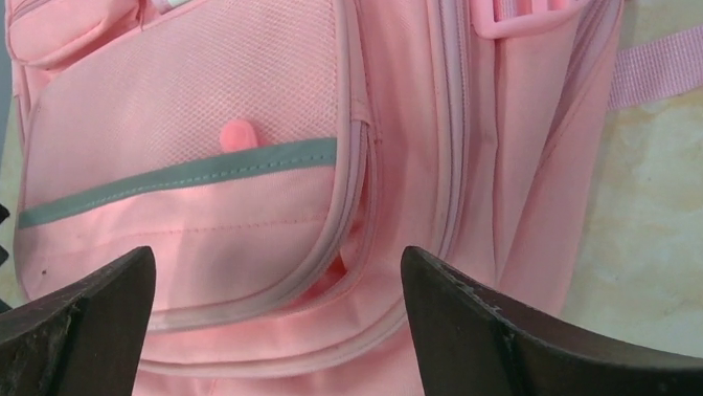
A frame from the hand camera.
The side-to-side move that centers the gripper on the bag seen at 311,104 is 1 centimeter to the right.
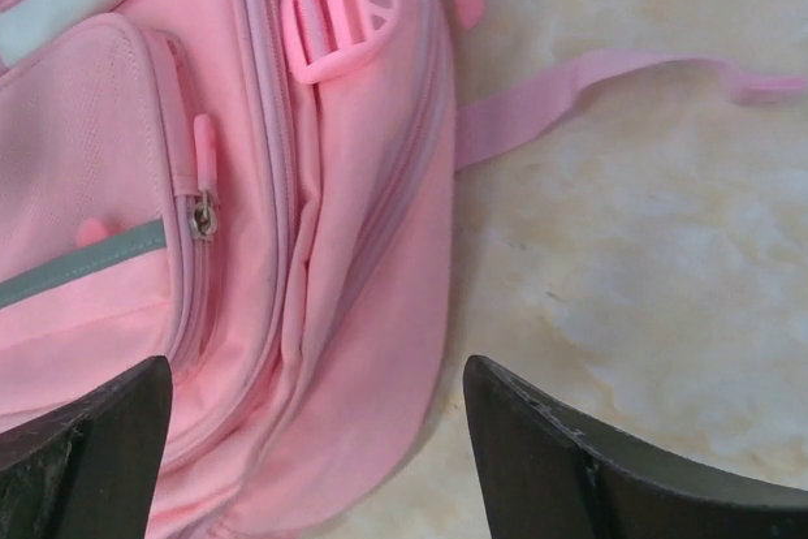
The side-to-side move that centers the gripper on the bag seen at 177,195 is 5 centimeters to the left.
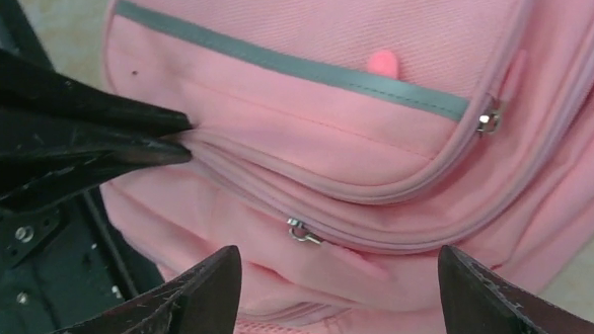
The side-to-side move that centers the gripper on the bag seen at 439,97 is 4 centimeters to the right.
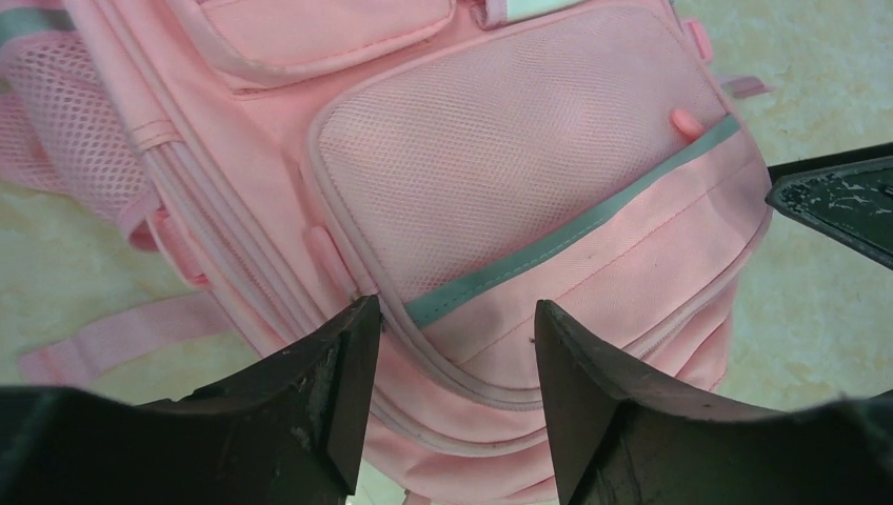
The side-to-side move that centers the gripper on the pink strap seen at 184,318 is 14 centimeters to the left.
